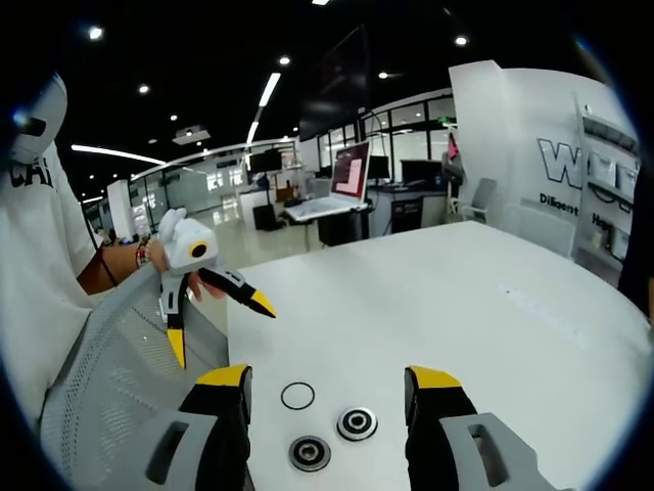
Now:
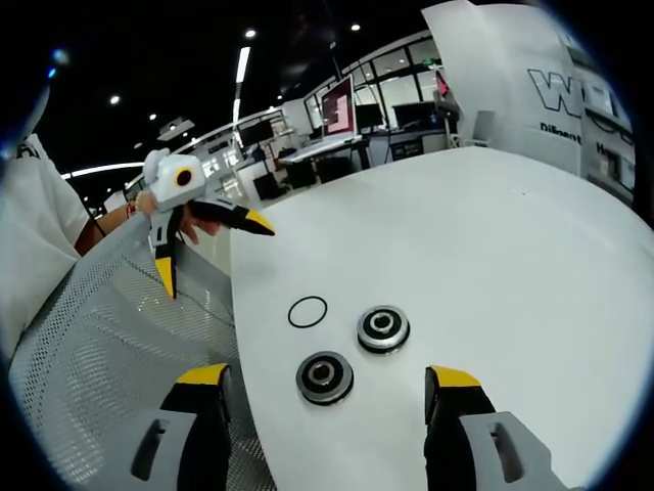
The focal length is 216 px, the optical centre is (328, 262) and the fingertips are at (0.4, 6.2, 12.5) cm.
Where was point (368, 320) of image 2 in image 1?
[347, 417]
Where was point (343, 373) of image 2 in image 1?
[324, 454]
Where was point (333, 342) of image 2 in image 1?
[318, 426]
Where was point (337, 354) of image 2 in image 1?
[321, 439]
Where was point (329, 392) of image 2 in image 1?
[313, 465]
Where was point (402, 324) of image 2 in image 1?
[372, 423]
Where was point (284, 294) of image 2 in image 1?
[279, 373]
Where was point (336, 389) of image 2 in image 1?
[318, 463]
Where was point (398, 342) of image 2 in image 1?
[367, 435]
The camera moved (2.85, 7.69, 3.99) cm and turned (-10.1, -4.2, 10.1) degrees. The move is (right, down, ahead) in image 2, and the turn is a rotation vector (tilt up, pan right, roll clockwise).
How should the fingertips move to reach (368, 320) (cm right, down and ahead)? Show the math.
Same point in image 1: (347, 417)
Lens distortion: too large to triangulate
Estimated depth ≈ 17.3 cm
Right of the camera ≈ 3.3 cm
Down from the camera ≈ 4.8 cm
From the fingertips = (right, down, depth) - fingertips = (3.3, 4.8, 17.3) - (0.4, 6.2, 12.5) = (2.9, -1.4, 4.8) cm
If I closed now, would that point be between the fingertips? no
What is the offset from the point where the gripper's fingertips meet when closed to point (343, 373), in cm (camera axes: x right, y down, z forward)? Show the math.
Same point in image 1: (324, 454)
Lens distortion: too large to triangulate
Estimated depth ≈ 14.0 cm
Right of the camera ≈ 1.1 cm
Down from the camera ≈ 7.9 cm
From the fingertips = (right, down, depth) - fingertips = (1.1, 7.9, 14.0) - (0.4, 6.2, 12.5) = (0.7, 1.7, 1.5) cm
If I closed now, would that point be between the fingertips? maybe
